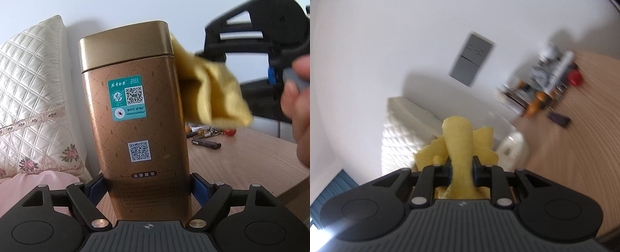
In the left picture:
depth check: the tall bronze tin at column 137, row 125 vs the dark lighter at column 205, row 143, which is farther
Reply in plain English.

I'd go with the dark lighter.

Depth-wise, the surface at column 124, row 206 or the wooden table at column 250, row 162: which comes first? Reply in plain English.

The surface at column 124, row 206, it seems.

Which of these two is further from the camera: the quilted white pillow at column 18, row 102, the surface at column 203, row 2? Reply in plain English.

the surface at column 203, row 2

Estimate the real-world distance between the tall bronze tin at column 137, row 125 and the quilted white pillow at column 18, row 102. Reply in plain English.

About 0.568 meters, straight-line.

